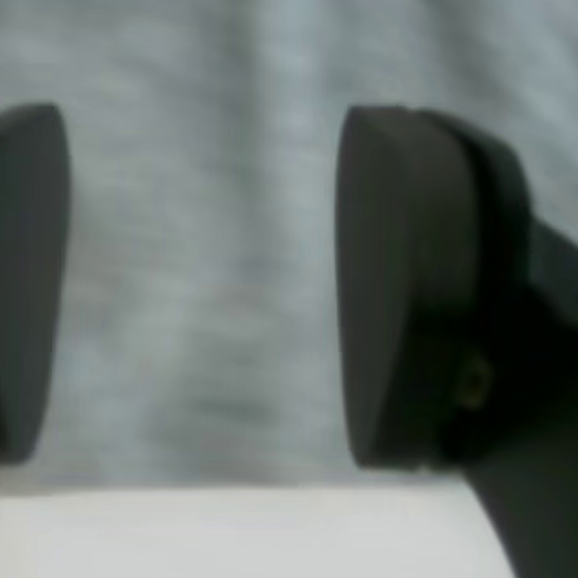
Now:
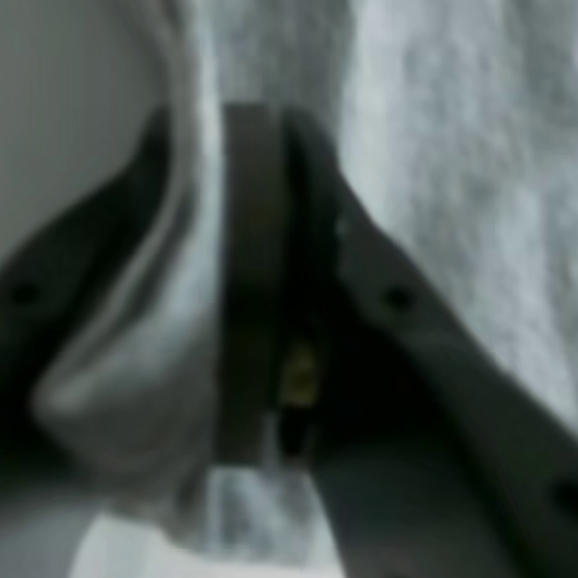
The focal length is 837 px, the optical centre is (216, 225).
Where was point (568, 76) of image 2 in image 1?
[480, 52]
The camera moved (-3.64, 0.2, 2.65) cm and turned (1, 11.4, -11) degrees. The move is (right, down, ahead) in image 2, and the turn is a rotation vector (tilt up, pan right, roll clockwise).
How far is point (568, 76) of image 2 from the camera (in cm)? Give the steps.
In image 1: (480, 52)
Lens distortion: small
Without the rotation = (480, 52) rotated by (-1, -11.4, 11) degrees = (331, 110)
Parallax in x = 331 − 568 = -237 px
Pixels from centre = 331 − 216 = 115 px
Depth = (focal length × move right − pixels from centre × move ahead) / parallax = (837 × (-3.64) − 115 × 2.65) / (-237) = (-3046.68 − 304.75) / (-237) = -3351.43 / (-237) = 14.1 cm
